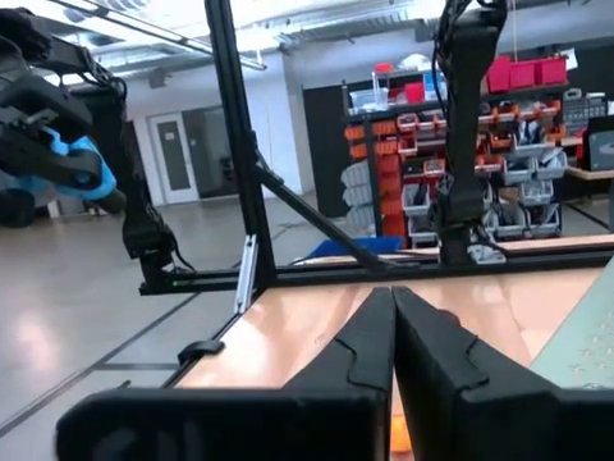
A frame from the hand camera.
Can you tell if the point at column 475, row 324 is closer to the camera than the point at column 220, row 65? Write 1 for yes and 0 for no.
1
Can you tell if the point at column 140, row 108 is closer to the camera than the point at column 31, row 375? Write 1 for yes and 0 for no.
0
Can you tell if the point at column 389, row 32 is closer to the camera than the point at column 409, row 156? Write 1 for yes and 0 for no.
0
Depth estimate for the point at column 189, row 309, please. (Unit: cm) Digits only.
318
